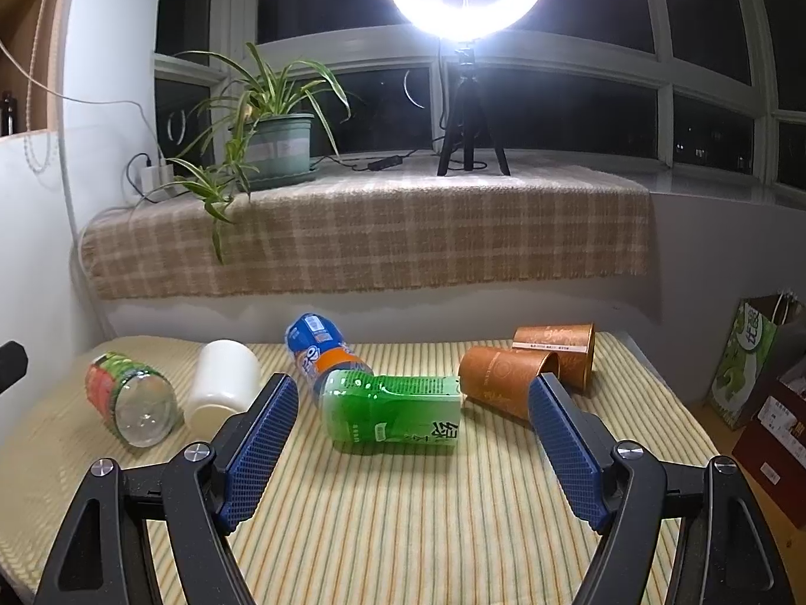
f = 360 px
Should the camera pan left to bring the plain white cup to the centre of the shot?
1: no
2: yes
2
Which way should the wrist camera pan, right or left, to bring the plain white cup to the middle of the image?
1: right
2: left
2
